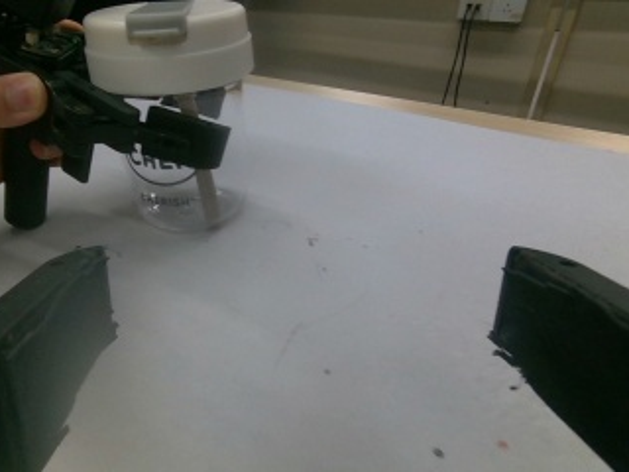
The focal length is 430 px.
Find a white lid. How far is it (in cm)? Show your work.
Pixel: (164, 52)
Edges: (87, 53), (250, 43)
Apparent size = sqrt((250 - 87)^2 + (53 - 43)^2) = 163 px
Actual size ≈ 7.5 cm
Distance = focal length * actual size / apparent size = 430 * 7.5 / 163 = 19.8 cm
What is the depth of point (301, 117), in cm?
40.2
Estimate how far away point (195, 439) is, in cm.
14.8
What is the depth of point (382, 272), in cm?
21.6
